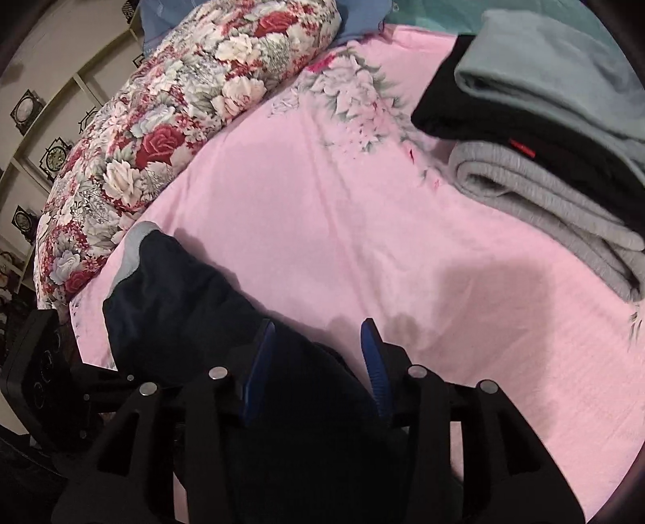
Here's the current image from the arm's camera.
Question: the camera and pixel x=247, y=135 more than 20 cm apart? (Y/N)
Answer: Y

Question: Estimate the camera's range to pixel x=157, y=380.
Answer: 16.2 cm

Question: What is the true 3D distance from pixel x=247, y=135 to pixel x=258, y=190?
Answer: 12.1 cm

